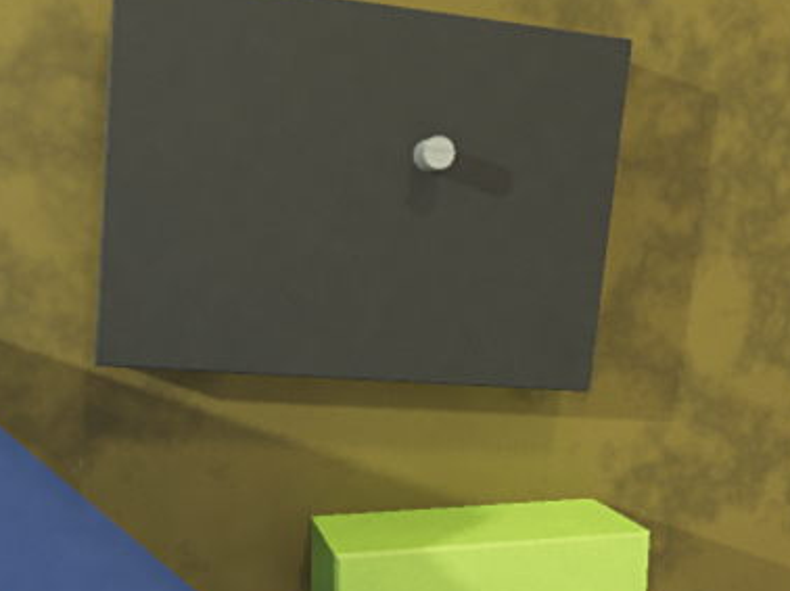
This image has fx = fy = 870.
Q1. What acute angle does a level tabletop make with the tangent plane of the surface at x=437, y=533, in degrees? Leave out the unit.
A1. 90

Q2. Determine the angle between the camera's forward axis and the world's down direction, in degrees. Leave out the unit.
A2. 17

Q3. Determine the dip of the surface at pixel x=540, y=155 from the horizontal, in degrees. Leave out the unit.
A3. 0

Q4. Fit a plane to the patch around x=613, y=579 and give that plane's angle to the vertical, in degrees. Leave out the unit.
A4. 90

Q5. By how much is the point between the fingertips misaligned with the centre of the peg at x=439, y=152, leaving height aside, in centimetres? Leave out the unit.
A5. 9

